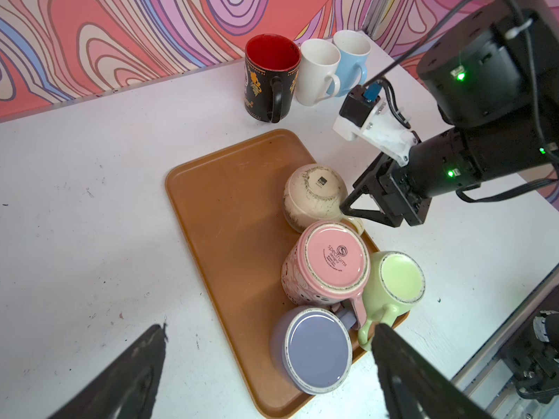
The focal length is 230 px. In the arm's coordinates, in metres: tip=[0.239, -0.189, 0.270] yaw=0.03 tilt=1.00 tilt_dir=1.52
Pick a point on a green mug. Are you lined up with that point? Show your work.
Green mug: pixel (393, 291)
Where the gripper would land if it went straight down: (242, 349)
Error right in the image ≈ 0.164 m
Error up in the image ≈ 0.050 m
Image right, in the arm's axes = (cos(yaw), sin(yaw)) = (cos(0.03), sin(0.03)) = (1.000, 0.030)
Image up, in the arm's axes = (-sin(yaw), cos(yaw)) = (-0.030, 1.000)
Move = error right × image right + error up × image up = 0.164 × (1.000, 0.030) + 0.050 × (-0.030, 1.000) = (0.163, 0.055) m
Goal = tip + move = (0.239, -0.189) + (0.163, 0.055) = (0.402, -0.134) m
Length of the move = √(0.163² + 0.055²) = 0.172 m
Lined up (within 0.02 m)? 0.172 ≥ 0.02, so no
